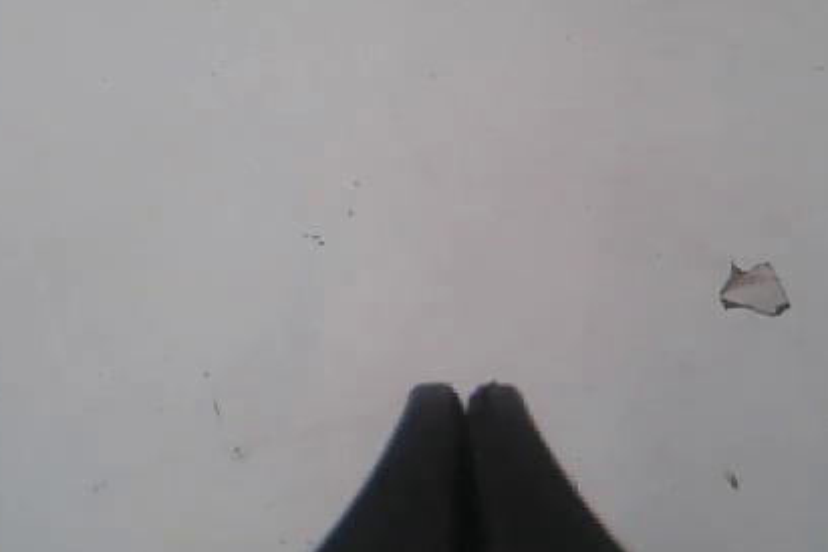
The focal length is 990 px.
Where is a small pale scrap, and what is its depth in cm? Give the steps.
Position in the image: (756, 289)
Edges: (722, 289), (782, 289)
Size in the image = 782 − 722 = 60 px
True size ≈ 1.9 cm
Depth = focal length × true size ÷ size in the image = 990 × 1.9 ÷ 60 = 31.4 cm
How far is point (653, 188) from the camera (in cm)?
34.8
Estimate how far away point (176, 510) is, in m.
0.254
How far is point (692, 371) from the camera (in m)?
0.289
